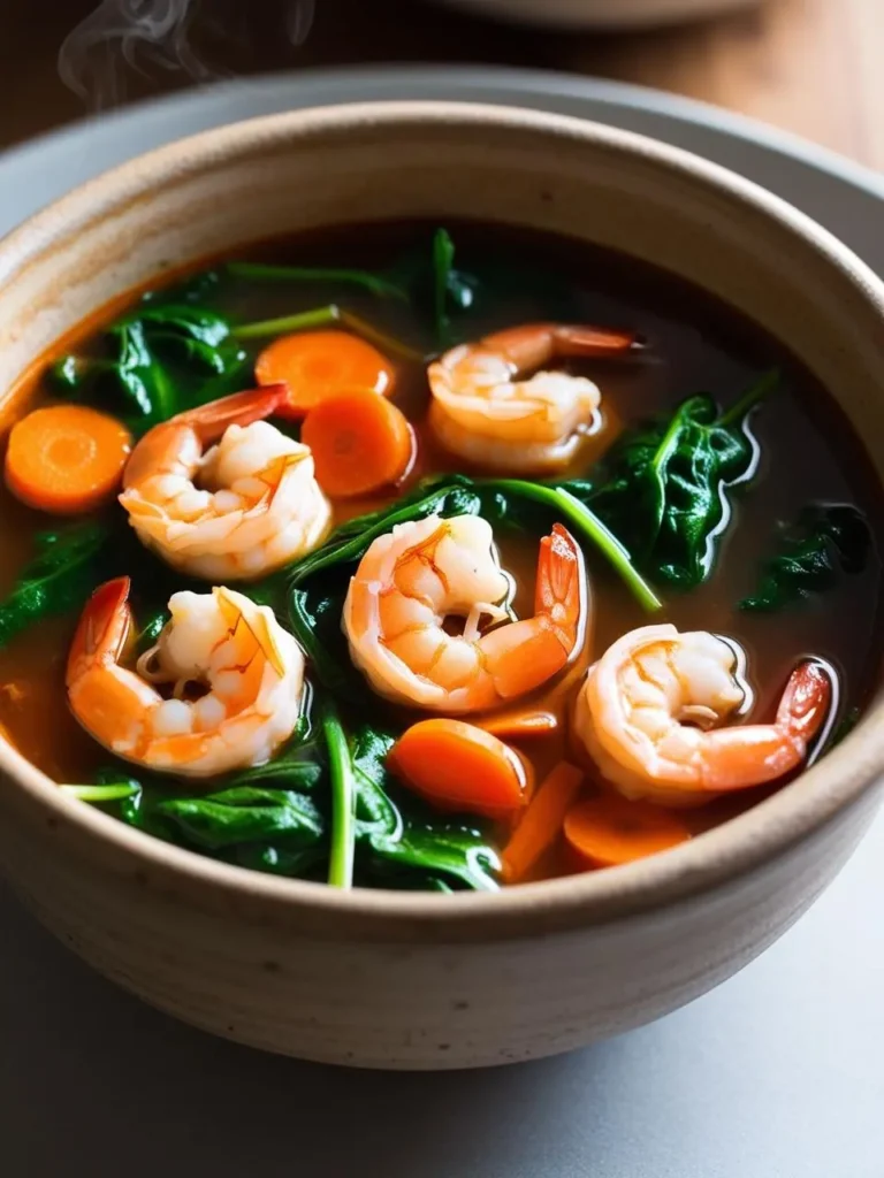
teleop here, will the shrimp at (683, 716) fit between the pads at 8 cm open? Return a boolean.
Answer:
true
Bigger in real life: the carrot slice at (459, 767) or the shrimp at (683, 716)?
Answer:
the shrimp
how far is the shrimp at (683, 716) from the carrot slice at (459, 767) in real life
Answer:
4.7 cm
